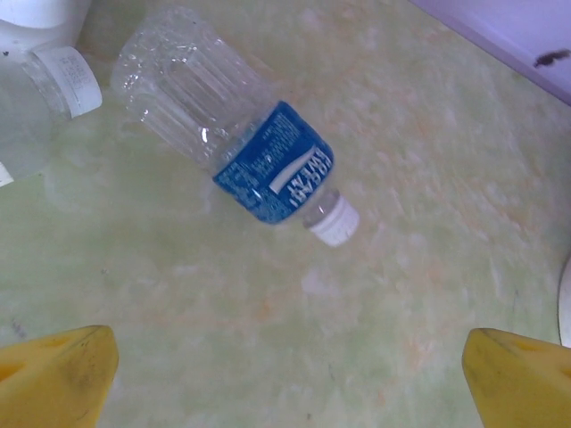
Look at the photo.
Q: Pixel (6, 152) vs pixel (263, 308): is the first one nearer the camera? (yes/no)
A: Yes.
Q: pixel (421, 113) further from lens than pixel (350, 395)
(yes/no)
A: Yes.
Q: Which is the closer of the two, pixel (238, 245) or pixel (235, 155)? Reply in plain English.
A: Looks like pixel (235, 155).
